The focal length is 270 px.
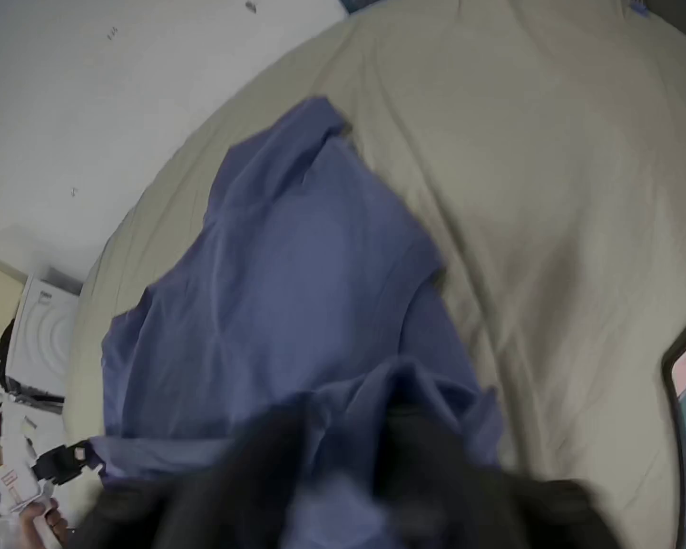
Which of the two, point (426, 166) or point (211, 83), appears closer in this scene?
point (426, 166)

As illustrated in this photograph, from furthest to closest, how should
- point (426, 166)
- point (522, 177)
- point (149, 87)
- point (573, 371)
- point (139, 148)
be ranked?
point (139, 148)
point (149, 87)
point (426, 166)
point (522, 177)
point (573, 371)

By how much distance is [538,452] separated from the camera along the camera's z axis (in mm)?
97

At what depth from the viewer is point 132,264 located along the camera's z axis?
48.0 centimetres

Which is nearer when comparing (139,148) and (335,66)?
(335,66)

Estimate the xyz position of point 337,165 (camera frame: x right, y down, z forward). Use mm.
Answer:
(-5, -95, 222)

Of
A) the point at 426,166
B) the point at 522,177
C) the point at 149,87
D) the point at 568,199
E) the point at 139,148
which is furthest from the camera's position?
the point at 139,148

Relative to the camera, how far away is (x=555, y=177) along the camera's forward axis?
0.138 metres

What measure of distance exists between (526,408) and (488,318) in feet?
0.183

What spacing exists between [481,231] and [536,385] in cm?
9.8

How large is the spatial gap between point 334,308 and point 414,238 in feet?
0.227

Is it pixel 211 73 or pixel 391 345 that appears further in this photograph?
pixel 211 73

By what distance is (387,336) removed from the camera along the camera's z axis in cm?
15.2

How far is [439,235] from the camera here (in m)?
0.169

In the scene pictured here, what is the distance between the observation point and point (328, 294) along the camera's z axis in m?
0.182

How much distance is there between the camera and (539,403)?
0.107 metres

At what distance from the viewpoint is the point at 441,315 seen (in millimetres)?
145

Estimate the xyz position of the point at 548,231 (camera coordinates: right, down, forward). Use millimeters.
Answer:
(126, -27, 133)

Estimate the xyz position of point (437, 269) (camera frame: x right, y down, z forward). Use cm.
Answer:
(5.8, -0.3, 15.8)

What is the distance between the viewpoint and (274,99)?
1.311ft

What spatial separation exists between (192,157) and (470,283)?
2.071 feet

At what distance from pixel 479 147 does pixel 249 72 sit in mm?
836

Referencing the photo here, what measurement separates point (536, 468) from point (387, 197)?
0.196 meters
